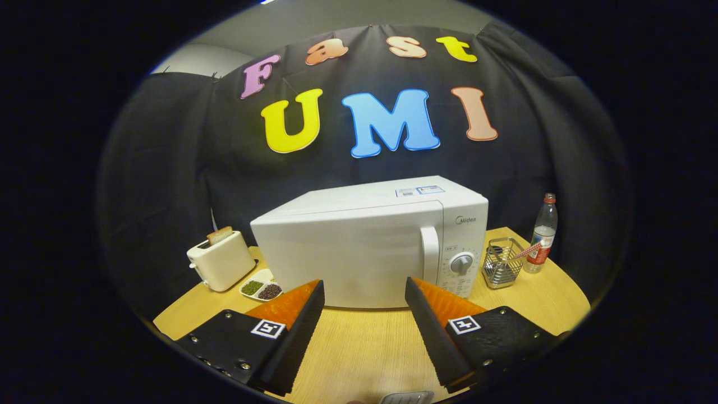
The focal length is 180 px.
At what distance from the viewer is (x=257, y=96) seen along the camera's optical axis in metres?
0.634

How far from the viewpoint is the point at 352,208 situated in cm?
26.7

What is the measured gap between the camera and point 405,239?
247 mm

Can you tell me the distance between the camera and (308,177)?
0.712m

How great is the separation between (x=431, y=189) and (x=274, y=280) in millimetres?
492

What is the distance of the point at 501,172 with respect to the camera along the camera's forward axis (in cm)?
57.9

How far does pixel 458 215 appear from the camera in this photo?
22.4 centimetres

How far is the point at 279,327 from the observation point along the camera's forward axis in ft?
0.211

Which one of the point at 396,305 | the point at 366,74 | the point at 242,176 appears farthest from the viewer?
the point at 242,176

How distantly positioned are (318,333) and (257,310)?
274 mm

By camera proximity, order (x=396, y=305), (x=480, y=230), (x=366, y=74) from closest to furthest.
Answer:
(x=480, y=230) < (x=396, y=305) < (x=366, y=74)

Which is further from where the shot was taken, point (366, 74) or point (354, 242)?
point (366, 74)

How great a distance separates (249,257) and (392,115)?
0.793 meters

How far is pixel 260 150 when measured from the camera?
69.4 cm

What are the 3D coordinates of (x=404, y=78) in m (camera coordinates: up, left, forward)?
(0.609, -0.166, 0.551)

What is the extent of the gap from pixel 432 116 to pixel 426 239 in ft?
1.986

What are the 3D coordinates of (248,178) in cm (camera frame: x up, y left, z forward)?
(16.6, 53.8, 72.3)

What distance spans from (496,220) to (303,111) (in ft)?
3.168

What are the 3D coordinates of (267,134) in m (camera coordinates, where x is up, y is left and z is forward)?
(0.382, 0.433, 0.679)

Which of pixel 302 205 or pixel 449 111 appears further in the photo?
pixel 449 111

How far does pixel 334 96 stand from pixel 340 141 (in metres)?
0.233

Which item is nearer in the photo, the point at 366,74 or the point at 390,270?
the point at 390,270

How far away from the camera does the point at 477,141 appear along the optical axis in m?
0.577
